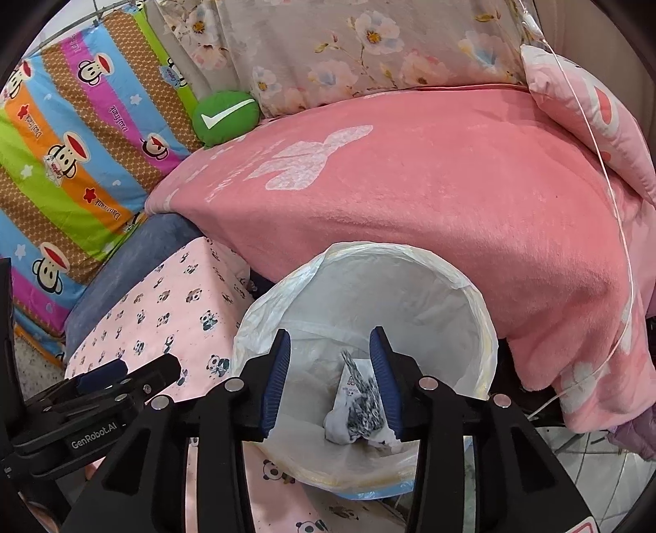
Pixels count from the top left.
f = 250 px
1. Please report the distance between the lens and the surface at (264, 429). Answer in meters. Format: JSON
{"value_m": 0.068}
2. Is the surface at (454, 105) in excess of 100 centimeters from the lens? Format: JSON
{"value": false}
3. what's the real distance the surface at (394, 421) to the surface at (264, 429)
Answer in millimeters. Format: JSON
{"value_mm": 42}
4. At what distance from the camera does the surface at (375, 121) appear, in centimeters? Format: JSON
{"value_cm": 50.2}
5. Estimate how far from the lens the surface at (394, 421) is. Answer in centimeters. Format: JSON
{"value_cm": 7.3}
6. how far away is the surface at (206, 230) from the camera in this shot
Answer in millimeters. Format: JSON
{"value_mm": 659}
